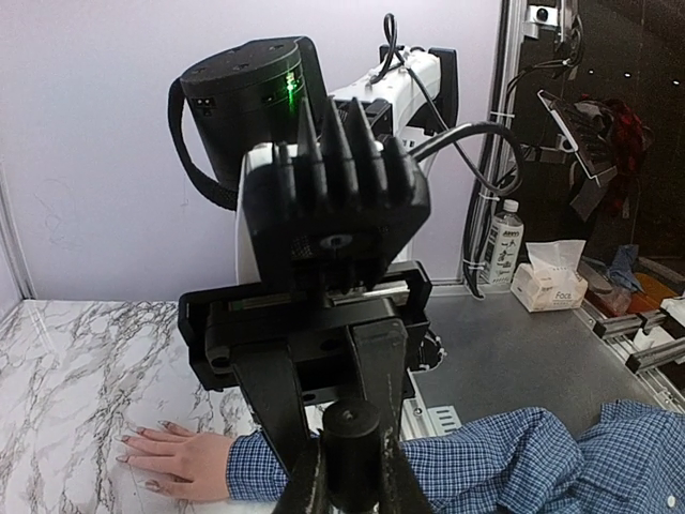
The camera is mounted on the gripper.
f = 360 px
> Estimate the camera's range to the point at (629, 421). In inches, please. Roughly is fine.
11
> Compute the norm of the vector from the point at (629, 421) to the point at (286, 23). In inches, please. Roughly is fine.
29
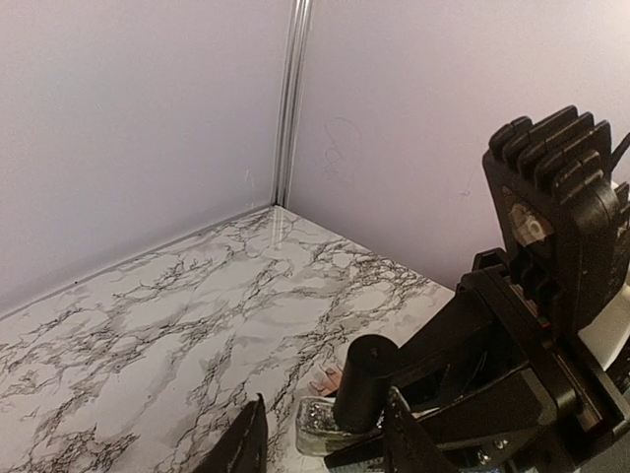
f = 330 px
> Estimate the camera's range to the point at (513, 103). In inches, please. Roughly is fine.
19
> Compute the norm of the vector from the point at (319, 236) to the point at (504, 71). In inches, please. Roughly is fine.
20
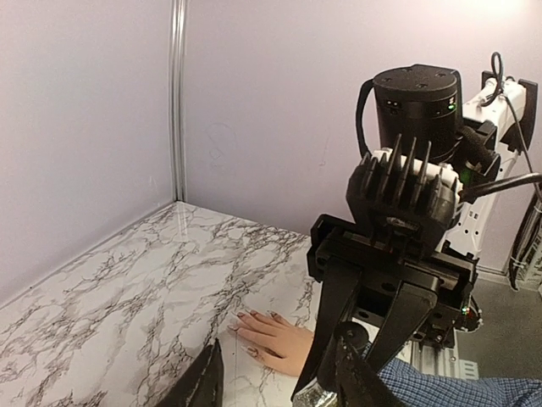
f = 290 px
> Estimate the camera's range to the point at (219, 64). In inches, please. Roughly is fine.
28
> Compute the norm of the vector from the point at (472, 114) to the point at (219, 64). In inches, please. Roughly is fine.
25
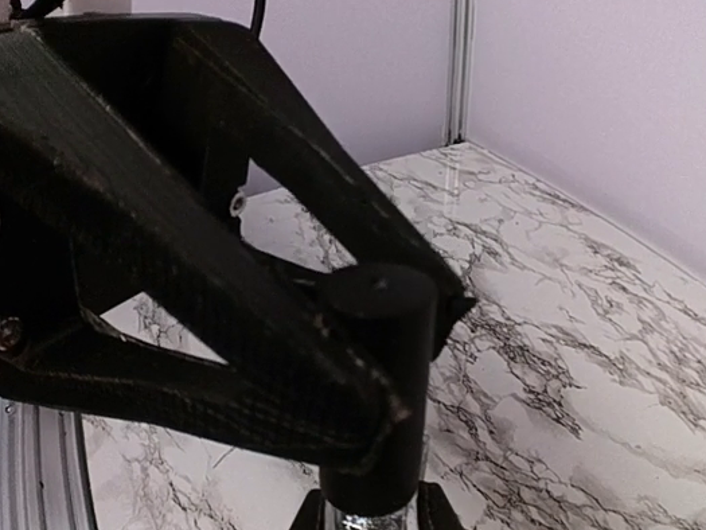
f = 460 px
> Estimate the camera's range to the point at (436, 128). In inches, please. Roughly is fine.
35
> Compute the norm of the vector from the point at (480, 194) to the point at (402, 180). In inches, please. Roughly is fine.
5
